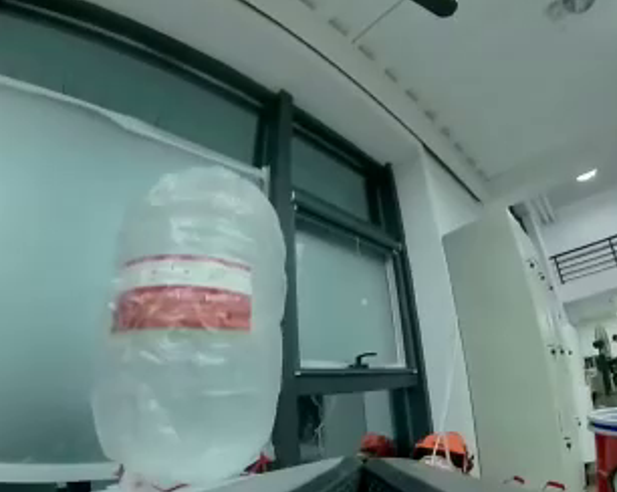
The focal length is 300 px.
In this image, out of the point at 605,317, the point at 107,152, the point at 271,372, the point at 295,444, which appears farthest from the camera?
the point at 605,317

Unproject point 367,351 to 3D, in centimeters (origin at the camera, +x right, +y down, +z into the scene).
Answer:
(29.7, 53.4, 145.1)

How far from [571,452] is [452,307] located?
0.99 metres

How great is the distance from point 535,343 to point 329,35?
1952 millimetres

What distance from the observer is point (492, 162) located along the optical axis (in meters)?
2.56

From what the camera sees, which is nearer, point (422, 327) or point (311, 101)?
point (422, 327)

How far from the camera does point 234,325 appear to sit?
1.250ft

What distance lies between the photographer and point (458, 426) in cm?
121.3

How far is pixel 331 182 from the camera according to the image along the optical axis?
78.00 inches

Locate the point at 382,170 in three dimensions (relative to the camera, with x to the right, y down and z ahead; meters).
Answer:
(0.535, -0.576, 2.252)

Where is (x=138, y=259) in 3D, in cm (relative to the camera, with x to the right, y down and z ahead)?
(-22.5, 1.1, 38.8)

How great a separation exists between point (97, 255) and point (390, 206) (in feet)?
5.68

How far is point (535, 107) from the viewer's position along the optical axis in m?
1.98

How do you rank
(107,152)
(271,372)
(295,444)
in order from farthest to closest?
(107,152)
(295,444)
(271,372)

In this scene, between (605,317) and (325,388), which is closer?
(325,388)

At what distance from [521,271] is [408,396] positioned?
0.93 metres

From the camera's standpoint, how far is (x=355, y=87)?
5.793ft

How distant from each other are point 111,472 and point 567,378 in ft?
6.82

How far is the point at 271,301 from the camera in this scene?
459 millimetres

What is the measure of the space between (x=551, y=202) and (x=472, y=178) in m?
5.54

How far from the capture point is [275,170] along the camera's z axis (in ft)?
4.70

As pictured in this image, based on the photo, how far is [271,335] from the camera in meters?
0.44

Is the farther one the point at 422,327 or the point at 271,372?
the point at 422,327
